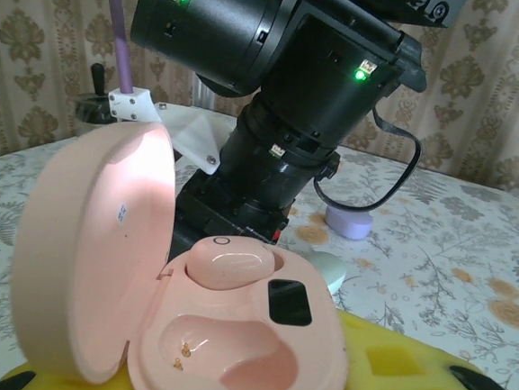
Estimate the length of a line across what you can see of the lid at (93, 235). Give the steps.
Actual size ≈ 4.3 cm
Edges: (65, 377), (116, 123)
Size in pixels = √((116 - 65)² + (377 - 123)²) = 259 px
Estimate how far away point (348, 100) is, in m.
0.166
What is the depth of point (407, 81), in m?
0.172
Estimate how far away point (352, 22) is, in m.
0.158
